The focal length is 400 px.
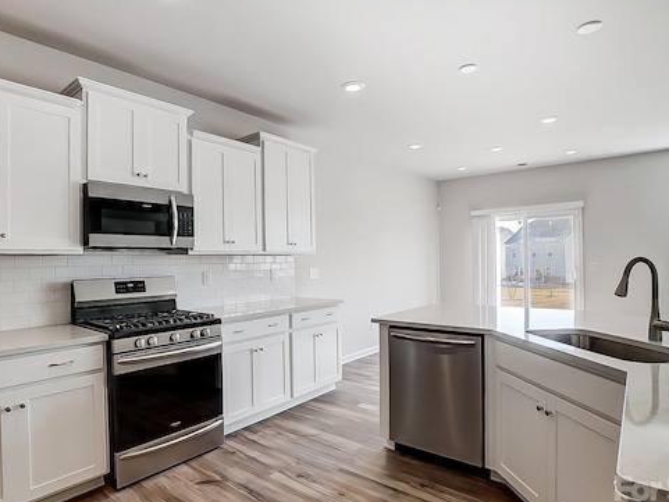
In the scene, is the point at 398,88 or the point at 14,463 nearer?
the point at 14,463

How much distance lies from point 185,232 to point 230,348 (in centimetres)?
93

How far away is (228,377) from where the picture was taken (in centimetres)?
298

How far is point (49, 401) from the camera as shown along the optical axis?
6.66 ft

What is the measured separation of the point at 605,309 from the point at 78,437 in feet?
20.9

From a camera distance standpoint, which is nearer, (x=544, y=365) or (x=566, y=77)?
(x=544, y=365)

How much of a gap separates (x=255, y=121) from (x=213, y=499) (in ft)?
10.6

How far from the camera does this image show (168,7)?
2.20 metres

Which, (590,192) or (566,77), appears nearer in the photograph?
(566,77)

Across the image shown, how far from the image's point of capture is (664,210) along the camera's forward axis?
5551 mm

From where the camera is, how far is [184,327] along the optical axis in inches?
102

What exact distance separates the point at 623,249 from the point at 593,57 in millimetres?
3857

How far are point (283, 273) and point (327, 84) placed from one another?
1.92 m

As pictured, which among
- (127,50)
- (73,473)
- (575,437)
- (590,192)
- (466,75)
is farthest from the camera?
(590,192)

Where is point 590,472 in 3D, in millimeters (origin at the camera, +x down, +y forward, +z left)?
(902, 1682, -1036)

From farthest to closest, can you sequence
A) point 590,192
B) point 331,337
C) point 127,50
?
point 590,192 > point 331,337 > point 127,50

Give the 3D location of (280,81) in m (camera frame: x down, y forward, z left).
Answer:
(-1.32, 3.18, 0.43)

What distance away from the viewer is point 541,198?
646 cm

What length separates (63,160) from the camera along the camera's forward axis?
7.69ft

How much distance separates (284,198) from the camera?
3.85 metres

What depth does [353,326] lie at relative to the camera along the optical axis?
534 cm

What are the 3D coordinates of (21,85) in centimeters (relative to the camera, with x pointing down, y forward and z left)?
(-93, 220, 176)

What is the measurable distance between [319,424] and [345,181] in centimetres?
311
